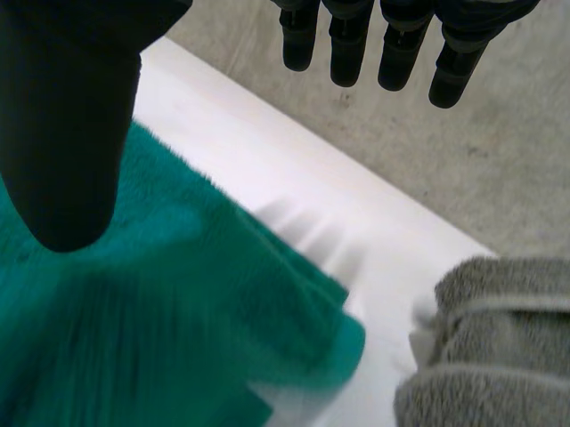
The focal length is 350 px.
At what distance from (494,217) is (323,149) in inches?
9.30

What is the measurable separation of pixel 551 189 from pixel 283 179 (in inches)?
12.70

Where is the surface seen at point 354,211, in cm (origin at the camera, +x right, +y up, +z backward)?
(7.0, -0.1, -34.3)

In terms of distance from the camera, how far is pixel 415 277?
0.993 feet

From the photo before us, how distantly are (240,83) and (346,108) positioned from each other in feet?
0.521

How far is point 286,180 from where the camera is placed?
0.330 metres

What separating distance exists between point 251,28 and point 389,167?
26.6cm

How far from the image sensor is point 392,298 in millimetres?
266

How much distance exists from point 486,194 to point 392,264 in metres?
0.224

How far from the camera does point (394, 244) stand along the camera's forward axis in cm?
32.9

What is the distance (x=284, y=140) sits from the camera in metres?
0.396

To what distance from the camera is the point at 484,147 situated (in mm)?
421

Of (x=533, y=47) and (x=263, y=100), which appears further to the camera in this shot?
(x=263, y=100)

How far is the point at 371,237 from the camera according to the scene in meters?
0.321

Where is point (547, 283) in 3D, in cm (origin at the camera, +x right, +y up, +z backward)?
(13.1, -3.6, -17.2)

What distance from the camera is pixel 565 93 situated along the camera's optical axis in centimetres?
36.7

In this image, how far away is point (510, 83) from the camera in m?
0.385

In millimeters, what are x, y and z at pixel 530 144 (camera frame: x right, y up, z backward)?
(285, 76, -399)

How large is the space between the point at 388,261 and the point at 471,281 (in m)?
0.115
